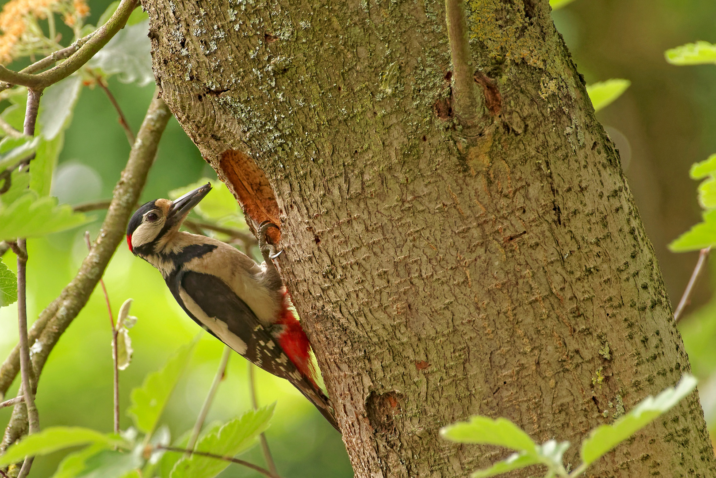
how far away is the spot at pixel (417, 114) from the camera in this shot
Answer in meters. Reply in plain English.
The range from the camera to the spot at pixel (417, 114) is 0.36 meters.

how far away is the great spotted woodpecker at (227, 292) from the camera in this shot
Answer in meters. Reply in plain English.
The range from the camera to the great spotted woodpecker at (227, 292) is 0.57 meters.

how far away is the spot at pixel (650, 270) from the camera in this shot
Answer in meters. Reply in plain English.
The range from the camera to the spot at pixel (650, 270) is 0.37 meters.

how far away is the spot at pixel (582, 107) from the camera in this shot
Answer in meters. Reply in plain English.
The range from the camera to the spot at pixel (582, 107) is 0.37 meters.

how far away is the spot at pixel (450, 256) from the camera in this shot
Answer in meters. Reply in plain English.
The range from the camera to the spot at pixel (450, 256) is 0.36 meters.

